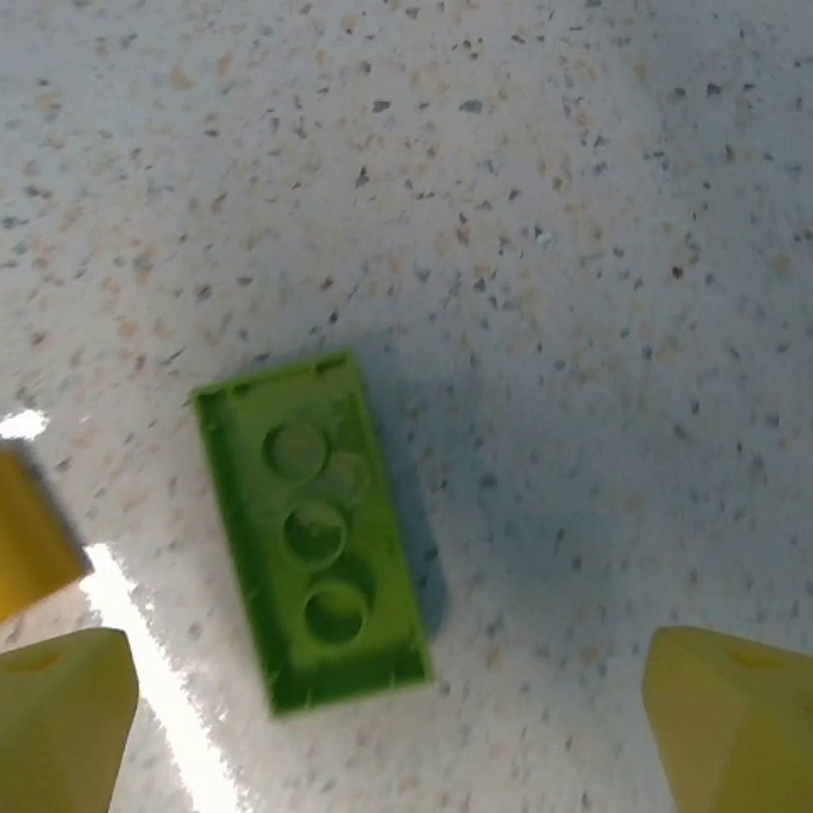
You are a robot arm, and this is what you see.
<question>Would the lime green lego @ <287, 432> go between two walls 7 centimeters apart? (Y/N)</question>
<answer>Y.</answer>
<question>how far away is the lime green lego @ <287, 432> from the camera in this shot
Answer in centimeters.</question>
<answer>The distance between the lens and the lime green lego @ <287, 432> is 12.7 centimeters.</answer>
